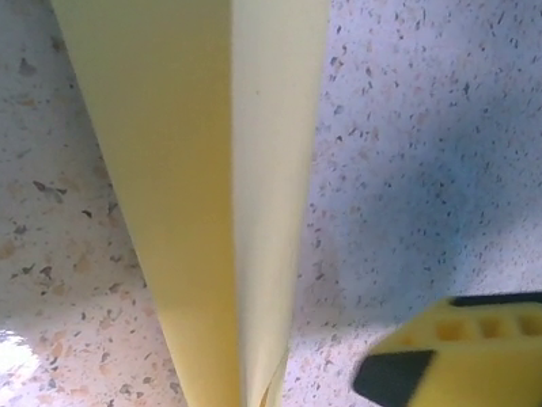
is the surface at (360, 148) nearer to camera compared to the paper plane @ (213, 125)
A) Yes
B) No
B
Is the surface at (526, 91) farther from the camera than the surface at (338, 12), or is it the other way around?
A) the surface at (526, 91)
B) the surface at (338, 12)
A
Guess how far the surface at (60, 27) is from the lens.
A) 9.3 centimetres
B) 4.8 centimetres
A
